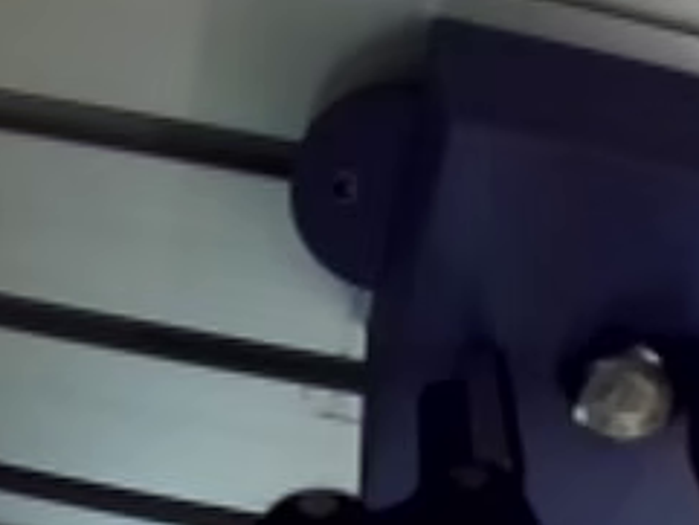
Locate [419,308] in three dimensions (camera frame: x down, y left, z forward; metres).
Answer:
(0.007, -0.011, 0.173)

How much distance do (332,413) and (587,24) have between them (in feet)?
0.36

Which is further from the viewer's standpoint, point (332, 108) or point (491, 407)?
point (332, 108)

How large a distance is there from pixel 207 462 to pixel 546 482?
113 mm

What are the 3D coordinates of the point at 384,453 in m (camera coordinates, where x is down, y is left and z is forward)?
(0.032, -0.006, 0.185)

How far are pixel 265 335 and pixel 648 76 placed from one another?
10.5 centimetres

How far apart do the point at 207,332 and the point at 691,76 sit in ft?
0.41

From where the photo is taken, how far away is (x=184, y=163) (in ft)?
0.79

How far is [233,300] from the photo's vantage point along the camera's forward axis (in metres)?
0.25

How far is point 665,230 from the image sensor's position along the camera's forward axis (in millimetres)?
165

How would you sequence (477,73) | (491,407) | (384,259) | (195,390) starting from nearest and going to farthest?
(491,407) → (477,73) → (384,259) → (195,390)

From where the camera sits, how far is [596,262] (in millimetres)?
168

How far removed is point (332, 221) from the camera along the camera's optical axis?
0.23m

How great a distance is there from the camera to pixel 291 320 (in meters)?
0.26

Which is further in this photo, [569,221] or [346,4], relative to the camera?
[346,4]

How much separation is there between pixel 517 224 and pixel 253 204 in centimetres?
9.1

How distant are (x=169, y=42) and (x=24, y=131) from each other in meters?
0.04

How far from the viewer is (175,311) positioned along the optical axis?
255 mm

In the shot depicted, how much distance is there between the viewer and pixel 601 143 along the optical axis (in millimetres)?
164

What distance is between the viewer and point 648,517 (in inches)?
7.34

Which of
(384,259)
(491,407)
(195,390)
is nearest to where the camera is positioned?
(491,407)

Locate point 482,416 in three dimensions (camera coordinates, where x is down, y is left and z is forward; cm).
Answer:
(2.1, -1.8, 15.3)

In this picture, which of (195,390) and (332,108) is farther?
(195,390)
